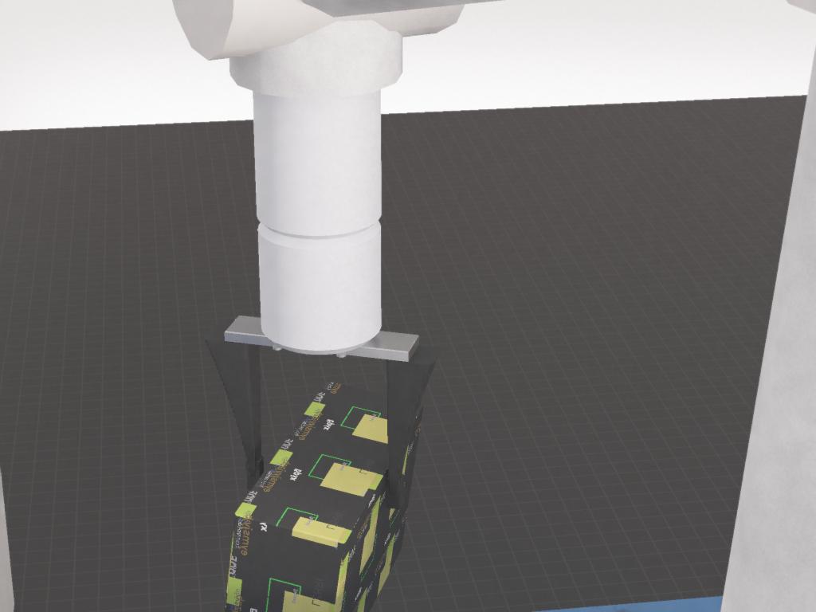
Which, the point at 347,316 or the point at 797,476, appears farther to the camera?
the point at 347,316

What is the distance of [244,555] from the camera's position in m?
0.91

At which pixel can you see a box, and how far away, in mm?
(322, 512), 910 mm

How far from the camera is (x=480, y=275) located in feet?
12.28

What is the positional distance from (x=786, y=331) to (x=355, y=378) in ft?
9.23

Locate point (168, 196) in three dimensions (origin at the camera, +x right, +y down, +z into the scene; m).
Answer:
(-0.555, -0.254, 4.186)

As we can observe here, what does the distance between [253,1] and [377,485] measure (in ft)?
0.90

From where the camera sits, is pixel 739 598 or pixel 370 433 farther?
pixel 370 433

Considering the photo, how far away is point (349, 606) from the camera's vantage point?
0.94 metres

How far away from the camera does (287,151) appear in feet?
2.85

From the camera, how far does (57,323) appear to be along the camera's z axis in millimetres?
3519

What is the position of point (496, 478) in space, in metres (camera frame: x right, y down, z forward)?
(0.144, 0.281, 2.942)

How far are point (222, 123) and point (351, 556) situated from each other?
3.85m

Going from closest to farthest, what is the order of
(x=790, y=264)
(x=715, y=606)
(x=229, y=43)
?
(x=790, y=264) < (x=229, y=43) < (x=715, y=606)

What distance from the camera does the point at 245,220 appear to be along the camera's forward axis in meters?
4.04

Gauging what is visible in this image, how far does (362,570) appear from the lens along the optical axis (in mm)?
954

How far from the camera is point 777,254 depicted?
3.85 meters

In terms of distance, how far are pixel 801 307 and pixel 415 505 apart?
7.903 ft
